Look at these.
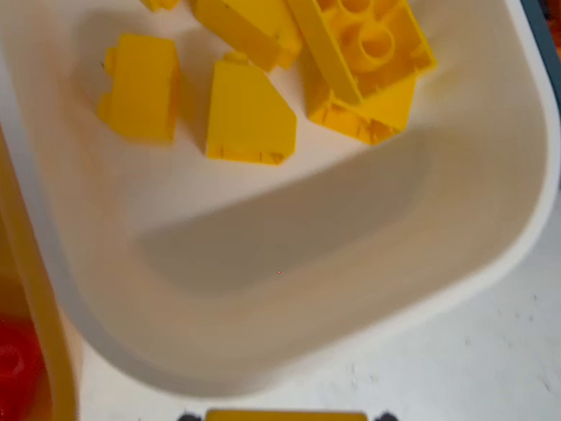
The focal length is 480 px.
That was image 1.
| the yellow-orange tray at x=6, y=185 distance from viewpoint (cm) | 12.6 |
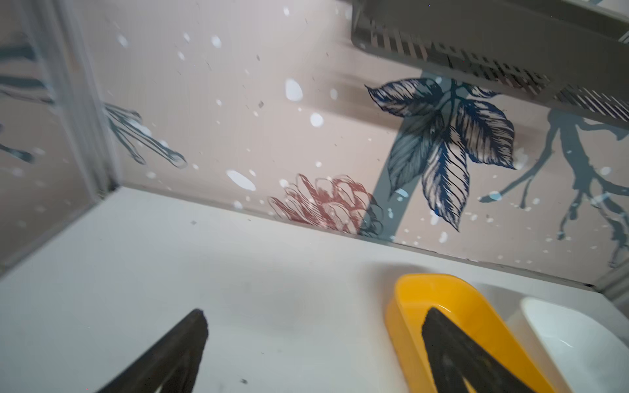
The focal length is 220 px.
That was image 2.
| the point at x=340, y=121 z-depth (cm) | 40.0 |
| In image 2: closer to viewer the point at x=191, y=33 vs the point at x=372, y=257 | point at x=191, y=33 |
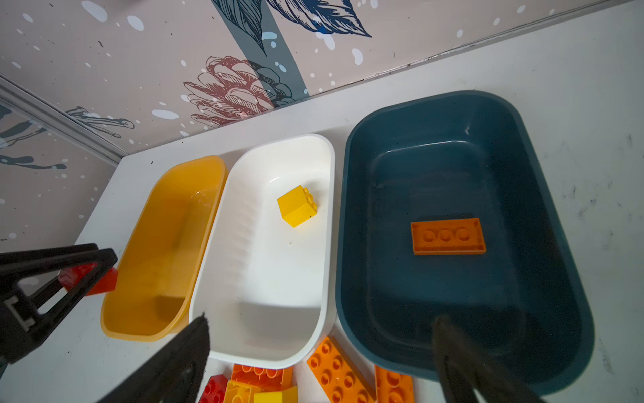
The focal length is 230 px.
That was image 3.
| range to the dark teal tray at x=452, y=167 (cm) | 26.9 |
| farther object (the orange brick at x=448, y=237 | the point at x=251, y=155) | point at x=251, y=155 |
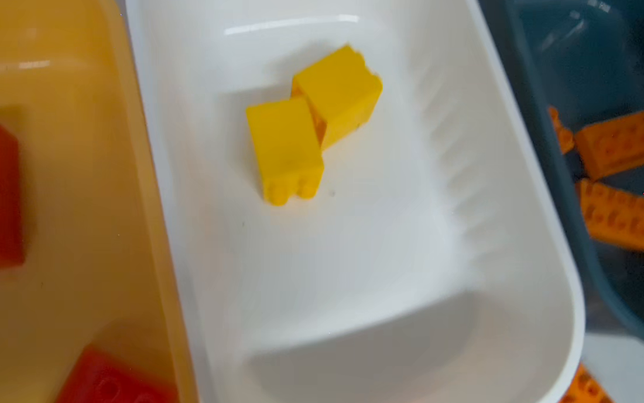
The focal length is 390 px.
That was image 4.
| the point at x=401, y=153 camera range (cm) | 24.5 |
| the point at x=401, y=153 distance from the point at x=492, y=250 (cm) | 7.6 |
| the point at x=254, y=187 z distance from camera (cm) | 22.4 |
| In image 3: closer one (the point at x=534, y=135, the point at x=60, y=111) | point at x=534, y=135 |
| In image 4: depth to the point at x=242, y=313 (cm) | 20.2 |
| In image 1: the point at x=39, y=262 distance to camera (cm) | 12.7 |
